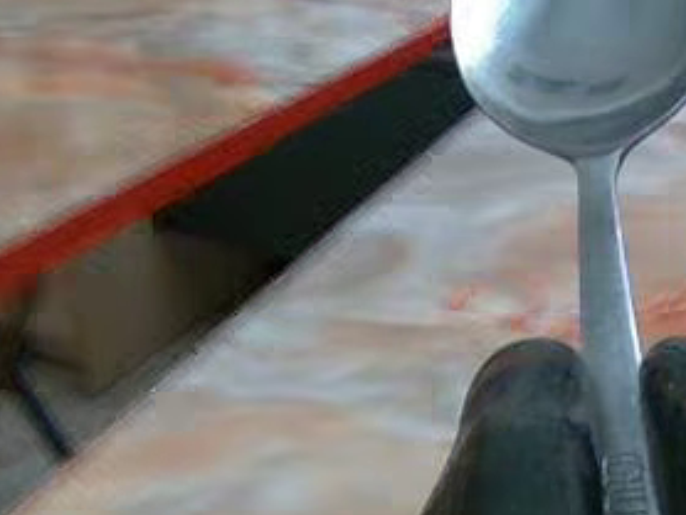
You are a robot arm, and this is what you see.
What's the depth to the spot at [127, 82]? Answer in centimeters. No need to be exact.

59 cm from the camera.

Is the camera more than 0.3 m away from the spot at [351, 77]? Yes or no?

yes

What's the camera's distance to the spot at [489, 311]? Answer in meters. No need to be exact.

That's 0.35 m.

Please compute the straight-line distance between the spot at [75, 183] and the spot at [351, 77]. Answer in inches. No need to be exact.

Best guess: 9 in.

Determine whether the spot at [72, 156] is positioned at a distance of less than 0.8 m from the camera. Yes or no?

yes

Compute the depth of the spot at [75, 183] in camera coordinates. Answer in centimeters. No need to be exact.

About 45 cm from the camera.

